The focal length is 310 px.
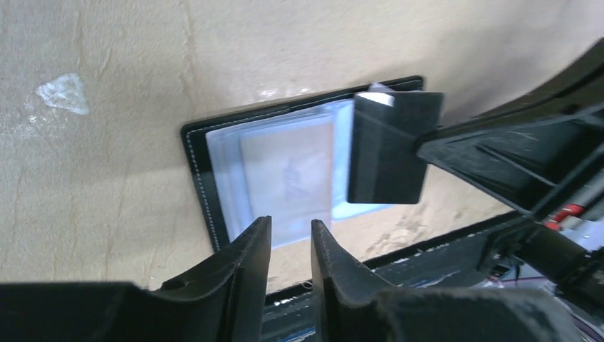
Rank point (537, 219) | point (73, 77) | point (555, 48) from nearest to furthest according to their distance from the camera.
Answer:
point (73, 77) < point (537, 219) < point (555, 48)

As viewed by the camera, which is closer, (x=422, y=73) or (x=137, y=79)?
(x=137, y=79)

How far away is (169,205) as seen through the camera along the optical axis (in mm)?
174

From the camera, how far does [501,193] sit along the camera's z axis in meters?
0.191

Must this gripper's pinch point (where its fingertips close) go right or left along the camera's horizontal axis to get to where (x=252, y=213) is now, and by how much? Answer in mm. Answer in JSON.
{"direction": "left", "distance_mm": 26}

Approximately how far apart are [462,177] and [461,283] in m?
0.313

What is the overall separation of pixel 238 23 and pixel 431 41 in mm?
126

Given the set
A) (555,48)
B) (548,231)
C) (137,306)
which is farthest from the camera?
(548,231)

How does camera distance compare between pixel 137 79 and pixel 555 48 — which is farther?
pixel 555 48

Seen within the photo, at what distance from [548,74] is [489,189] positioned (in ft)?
0.551

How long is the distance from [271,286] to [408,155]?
155 mm

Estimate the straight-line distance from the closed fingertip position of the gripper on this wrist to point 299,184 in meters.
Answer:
0.050

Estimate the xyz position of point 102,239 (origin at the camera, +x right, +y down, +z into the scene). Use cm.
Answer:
(-11.3, 3.6, 16.7)

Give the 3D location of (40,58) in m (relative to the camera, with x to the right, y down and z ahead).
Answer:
(-0.102, -0.044, 0.116)

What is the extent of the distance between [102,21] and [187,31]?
0.103 feet

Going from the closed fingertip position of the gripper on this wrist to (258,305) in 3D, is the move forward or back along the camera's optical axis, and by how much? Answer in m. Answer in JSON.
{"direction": "back", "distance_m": 0.036}

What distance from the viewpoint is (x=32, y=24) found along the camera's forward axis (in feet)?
0.362

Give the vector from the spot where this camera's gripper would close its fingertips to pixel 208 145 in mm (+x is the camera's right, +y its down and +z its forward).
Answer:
(-43, -39, 9)

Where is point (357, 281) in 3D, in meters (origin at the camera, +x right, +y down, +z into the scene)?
(0.013, 0.026, 0.075)

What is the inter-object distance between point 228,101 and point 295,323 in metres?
0.233

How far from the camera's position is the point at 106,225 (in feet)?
0.536

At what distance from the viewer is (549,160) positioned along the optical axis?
0.179 metres

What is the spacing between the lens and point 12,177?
0.132m

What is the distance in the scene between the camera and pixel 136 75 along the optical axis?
0.133 m

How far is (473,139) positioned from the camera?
183mm

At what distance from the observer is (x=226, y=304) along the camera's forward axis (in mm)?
65

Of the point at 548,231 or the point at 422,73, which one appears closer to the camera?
the point at 422,73
